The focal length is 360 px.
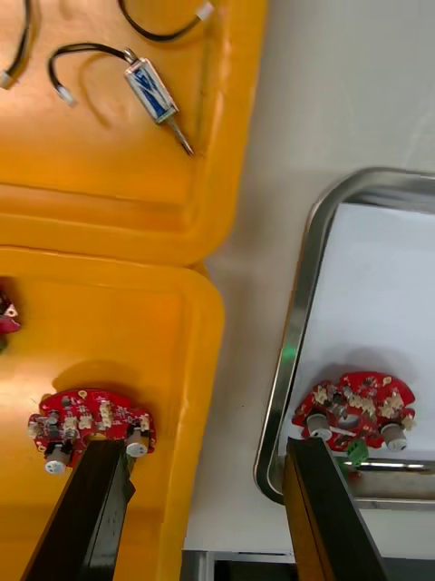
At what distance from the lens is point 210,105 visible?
166mm

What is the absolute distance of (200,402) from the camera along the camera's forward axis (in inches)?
7.84

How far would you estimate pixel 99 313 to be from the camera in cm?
24.6

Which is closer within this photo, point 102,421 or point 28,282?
point 28,282

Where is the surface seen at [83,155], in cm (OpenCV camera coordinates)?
(-7.5, -7.6, 21.4)

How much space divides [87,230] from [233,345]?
14.5 centimetres

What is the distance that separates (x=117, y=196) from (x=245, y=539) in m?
0.336

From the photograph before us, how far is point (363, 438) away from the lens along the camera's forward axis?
0.959 ft

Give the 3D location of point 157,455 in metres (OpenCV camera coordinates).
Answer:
(-0.042, 0.142, 0.290)

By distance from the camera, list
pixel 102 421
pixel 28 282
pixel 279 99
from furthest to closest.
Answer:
pixel 102 421 > pixel 28 282 > pixel 279 99

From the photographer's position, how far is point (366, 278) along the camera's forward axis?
0.249m

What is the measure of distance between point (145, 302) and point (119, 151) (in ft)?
0.325

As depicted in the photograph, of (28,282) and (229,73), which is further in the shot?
(28,282)

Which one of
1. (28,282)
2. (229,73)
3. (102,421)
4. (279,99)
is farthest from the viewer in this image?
(102,421)

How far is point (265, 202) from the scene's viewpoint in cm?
23.2

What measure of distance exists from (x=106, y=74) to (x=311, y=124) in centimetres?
12.4

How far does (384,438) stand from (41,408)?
0.262m

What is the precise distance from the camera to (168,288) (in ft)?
0.574

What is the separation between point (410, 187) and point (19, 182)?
0.760 feet

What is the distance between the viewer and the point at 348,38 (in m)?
0.203

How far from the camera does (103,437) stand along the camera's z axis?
0.888 ft

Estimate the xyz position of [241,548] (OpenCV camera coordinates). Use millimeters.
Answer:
(32, 261, 345)

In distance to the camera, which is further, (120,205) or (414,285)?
(414,285)
